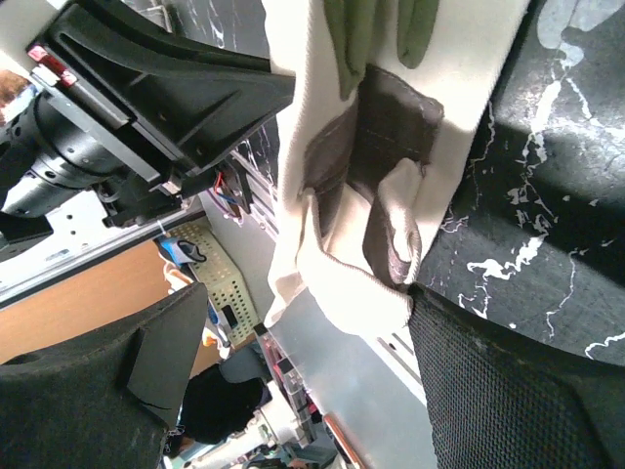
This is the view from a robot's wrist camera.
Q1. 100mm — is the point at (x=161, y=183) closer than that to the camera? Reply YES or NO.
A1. NO

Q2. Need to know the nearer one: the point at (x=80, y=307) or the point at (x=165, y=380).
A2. point at (x=165, y=380)

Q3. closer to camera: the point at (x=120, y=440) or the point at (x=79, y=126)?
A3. point at (x=120, y=440)

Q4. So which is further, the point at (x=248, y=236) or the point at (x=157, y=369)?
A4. point at (x=248, y=236)

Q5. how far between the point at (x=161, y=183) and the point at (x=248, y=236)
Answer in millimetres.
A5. 363

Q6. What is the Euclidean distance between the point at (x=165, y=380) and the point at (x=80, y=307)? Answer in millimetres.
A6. 1127

